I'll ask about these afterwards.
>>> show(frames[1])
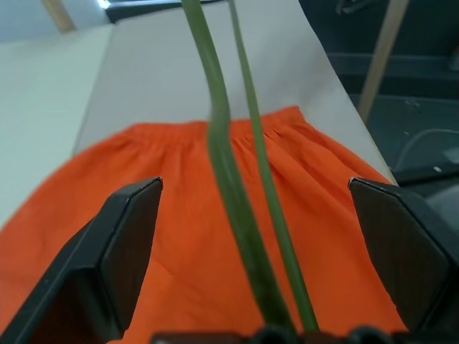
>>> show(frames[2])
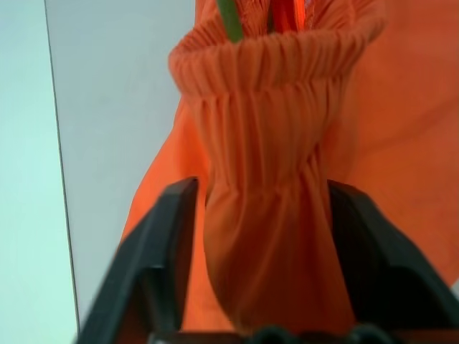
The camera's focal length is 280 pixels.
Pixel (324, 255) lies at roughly 7.5 cm from the camera.
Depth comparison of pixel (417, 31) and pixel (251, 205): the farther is pixel (417, 31).
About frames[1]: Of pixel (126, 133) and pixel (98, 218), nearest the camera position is pixel (98, 218).
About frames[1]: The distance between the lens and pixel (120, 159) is 33.0 cm.
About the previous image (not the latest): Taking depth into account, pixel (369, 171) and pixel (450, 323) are 22.8 cm apart.
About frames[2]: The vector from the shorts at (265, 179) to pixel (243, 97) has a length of 2.2 cm.
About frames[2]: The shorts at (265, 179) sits 7.4 cm from the camera.
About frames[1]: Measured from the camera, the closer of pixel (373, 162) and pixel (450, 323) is pixel (450, 323).
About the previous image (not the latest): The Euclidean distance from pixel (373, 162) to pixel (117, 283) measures 29.9 cm.
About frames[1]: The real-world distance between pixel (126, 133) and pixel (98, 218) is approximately 30.2 cm.
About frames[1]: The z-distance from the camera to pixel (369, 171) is 26.9 cm.
